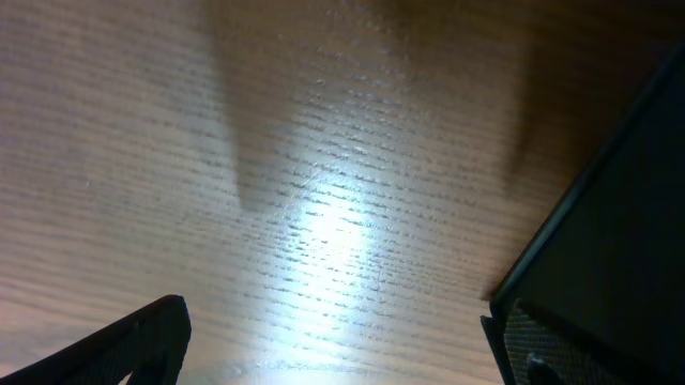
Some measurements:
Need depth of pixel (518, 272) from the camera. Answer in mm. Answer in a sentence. Pixel (518, 272) sits 132 millimeters from the camera.
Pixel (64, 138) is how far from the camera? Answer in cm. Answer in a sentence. Relative to the camera, pixel (64, 138) sits at a depth of 10.9 centimeters.
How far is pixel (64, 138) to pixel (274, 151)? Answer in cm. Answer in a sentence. Taking depth into account, pixel (64, 138) and pixel (274, 151) are 6.7 centimeters apart.
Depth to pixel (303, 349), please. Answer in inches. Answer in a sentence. Seen from the camera, pixel (303, 349) lies at a depth of 6.3 inches.
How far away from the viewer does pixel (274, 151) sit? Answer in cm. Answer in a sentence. Measured from the camera, pixel (274, 151) is 11.0 centimeters away.
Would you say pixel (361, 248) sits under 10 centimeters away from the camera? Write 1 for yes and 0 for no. 0
